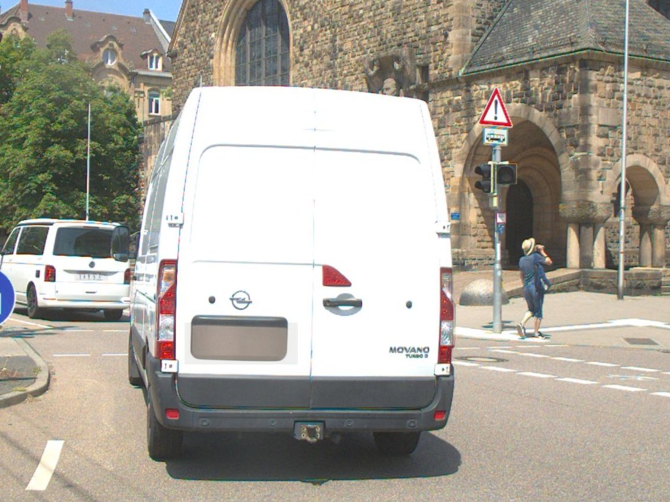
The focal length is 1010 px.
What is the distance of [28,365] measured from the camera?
36.6ft

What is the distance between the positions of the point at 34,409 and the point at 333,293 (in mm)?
3762

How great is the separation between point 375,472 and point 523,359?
28.8 ft

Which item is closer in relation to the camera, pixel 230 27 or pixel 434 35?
pixel 434 35

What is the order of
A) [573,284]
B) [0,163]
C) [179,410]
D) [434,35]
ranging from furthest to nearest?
[0,163]
[434,35]
[573,284]
[179,410]

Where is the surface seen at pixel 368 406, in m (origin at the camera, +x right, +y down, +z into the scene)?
(0.21, 0.93, 6.35)

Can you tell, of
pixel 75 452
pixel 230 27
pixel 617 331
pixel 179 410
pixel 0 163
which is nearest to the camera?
pixel 179 410

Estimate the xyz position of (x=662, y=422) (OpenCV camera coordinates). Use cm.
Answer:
(295, 148, 942)

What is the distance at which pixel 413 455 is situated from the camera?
6.86 m

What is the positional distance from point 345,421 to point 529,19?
29.5 m

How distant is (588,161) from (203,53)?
2476 centimetres

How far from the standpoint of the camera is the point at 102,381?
10.5m

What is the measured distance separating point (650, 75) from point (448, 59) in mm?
6704

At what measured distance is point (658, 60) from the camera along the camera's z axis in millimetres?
31665

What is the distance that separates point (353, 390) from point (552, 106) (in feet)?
85.4

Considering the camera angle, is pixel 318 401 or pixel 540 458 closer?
pixel 318 401

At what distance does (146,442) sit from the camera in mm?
7622

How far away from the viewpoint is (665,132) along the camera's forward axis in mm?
31986

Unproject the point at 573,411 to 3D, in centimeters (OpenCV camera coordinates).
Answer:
(229, 147, 996)

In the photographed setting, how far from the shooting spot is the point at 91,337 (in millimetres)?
15726

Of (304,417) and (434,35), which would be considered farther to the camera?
(434,35)

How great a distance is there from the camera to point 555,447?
804 centimetres

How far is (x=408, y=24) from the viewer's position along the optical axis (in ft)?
120
